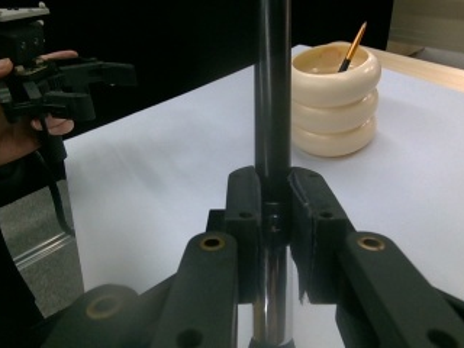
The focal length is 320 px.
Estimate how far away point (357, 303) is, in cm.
6.2
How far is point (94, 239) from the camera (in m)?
0.33
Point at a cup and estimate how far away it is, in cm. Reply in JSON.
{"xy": [335, 97], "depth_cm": 30.5}
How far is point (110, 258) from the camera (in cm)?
30.7
